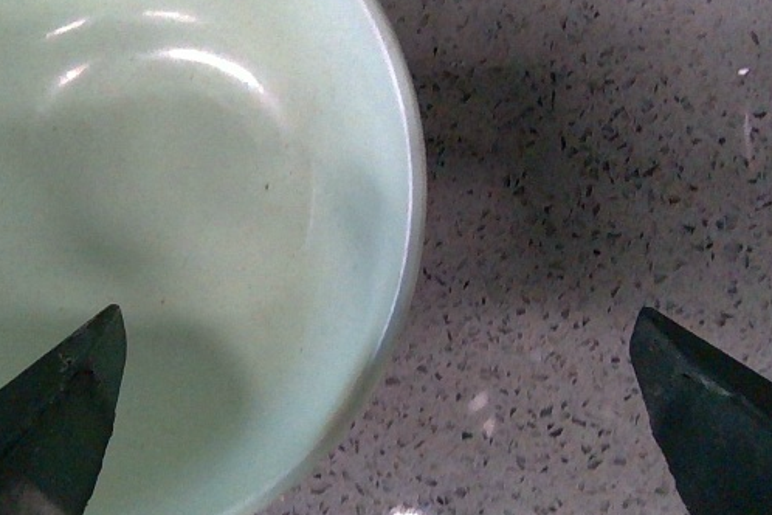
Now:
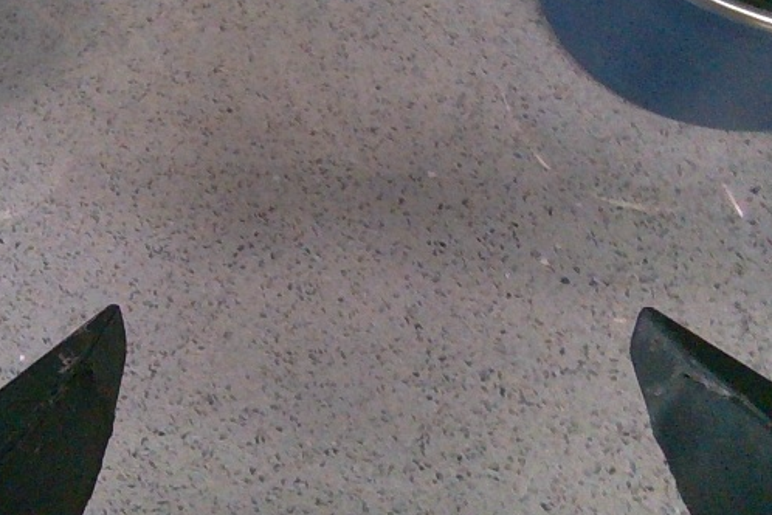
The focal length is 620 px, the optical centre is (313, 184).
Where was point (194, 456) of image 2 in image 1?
out of view
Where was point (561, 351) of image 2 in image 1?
out of view
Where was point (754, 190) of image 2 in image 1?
out of view
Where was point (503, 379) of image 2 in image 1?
out of view
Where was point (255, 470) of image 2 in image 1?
out of view
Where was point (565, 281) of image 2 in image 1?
out of view
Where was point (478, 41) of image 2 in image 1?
out of view
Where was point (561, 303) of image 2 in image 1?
out of view
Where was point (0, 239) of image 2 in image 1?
out of view
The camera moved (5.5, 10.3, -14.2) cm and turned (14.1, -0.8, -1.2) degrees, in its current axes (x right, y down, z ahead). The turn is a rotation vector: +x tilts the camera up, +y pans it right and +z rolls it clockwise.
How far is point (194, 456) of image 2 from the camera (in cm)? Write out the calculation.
In image 1: out of view, so can't triangulate
Depth by eye ≈ 24.7 cm
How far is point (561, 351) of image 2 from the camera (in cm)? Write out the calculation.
In image 1: out of view, so can't triangulate
Depth by eye ≈ 23.4 cm
